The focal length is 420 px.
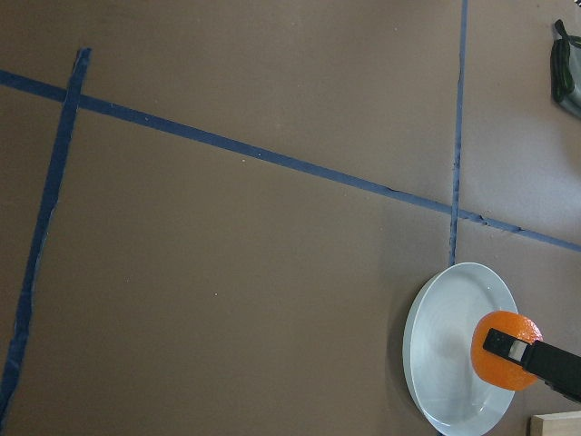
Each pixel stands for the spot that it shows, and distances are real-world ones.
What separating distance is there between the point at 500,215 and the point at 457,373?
206 millimetres

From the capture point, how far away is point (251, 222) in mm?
360

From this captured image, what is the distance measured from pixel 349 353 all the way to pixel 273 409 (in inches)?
3.56

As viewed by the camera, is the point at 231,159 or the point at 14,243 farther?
the point at 231,159

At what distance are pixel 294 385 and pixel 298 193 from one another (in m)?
0.170

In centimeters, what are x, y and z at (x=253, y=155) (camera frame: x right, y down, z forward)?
(-3.2, -5.6, 36.6)

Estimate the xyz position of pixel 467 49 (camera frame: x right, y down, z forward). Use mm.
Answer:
(222, -214, 529)

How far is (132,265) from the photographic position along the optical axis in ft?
1.014

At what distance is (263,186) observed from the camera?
0.369m

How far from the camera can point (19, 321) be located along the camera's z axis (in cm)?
27.2

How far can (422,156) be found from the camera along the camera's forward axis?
0.473m

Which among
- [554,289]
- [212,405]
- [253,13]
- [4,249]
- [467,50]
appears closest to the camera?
[4,249]

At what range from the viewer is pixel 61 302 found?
0.285m

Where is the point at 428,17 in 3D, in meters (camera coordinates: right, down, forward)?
(0.162, -0.239, 0.496)

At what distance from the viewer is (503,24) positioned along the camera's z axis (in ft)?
1.884

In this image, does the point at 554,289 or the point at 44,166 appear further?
the point at 554,289

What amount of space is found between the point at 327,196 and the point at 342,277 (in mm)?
79

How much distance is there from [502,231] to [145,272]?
43.9 cm

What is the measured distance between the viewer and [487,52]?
55.1 centimetres

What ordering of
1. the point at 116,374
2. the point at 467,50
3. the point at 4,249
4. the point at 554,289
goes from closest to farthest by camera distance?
the point at 4,249
the point at 116,374
the point at 467,50
the point at 554,289

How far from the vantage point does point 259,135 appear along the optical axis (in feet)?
1.216

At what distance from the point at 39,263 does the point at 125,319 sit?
69 millimetres
